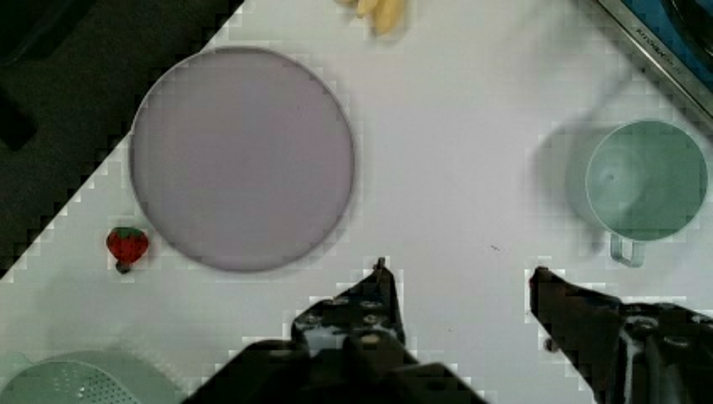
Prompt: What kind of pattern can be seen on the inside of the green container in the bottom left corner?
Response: Rows of small holes

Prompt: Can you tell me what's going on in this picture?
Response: A black robotic gripper hovers over a white table holding a round plate, a toy strawberry, a mug, a perforated container and some yellow items, with part of a metal-edged appliance in the corner.

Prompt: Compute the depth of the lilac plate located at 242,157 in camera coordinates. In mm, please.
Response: approximately 513 mm

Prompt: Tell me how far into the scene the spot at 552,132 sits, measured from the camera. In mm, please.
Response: approximately 539 mm

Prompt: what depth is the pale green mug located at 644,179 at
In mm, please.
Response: approximately 527 mm

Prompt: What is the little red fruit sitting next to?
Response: It is next to the lilac plate.

